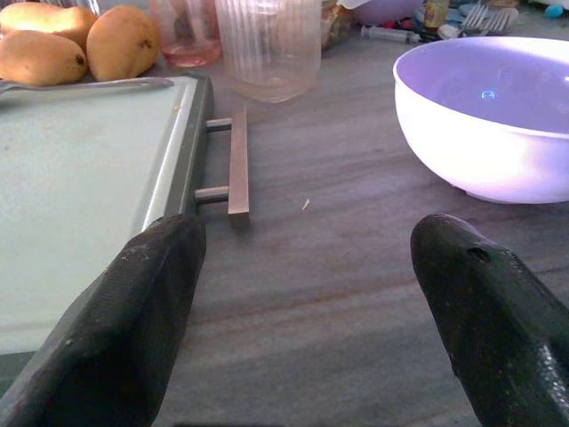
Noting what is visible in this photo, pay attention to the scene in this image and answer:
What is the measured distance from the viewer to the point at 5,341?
0.118 meters

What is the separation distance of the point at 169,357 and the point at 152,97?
260 mm

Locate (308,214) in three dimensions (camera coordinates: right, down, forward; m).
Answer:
(0.012, 0.002, 0.189)

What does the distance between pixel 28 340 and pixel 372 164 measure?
0.190 metres

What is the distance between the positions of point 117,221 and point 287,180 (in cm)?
9.6

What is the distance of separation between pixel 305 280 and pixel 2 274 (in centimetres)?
12.4

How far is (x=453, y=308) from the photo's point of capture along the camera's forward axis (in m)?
0.076

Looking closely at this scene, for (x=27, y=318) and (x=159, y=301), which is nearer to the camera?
(x=159, y=301)

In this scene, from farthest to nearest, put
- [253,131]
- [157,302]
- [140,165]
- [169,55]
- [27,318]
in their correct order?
1. [169,55]
2. [253,131]
3. [140,165]
4. [27,318]
5. [157,302]

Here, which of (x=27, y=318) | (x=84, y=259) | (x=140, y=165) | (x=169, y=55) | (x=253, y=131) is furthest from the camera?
(x=169, y=55)

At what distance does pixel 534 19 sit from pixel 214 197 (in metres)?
0.535

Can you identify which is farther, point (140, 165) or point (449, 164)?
point (140, 165)

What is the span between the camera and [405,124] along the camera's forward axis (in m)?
0.186

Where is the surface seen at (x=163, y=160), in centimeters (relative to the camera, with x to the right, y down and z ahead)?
(-7.1, -2.9, 20.9)

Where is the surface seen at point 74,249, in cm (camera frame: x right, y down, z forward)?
(-9.2, 1.7, 15.5)

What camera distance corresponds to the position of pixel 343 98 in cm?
30.7

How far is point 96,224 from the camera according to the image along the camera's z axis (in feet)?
0.550

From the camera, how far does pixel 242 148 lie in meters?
0.227

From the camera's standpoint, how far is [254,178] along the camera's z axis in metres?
0.219

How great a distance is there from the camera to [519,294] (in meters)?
0.061

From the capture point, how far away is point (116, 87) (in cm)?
30.9

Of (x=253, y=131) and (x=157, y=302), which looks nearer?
(x=157, y=302)

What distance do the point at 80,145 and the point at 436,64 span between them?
0.234 meters
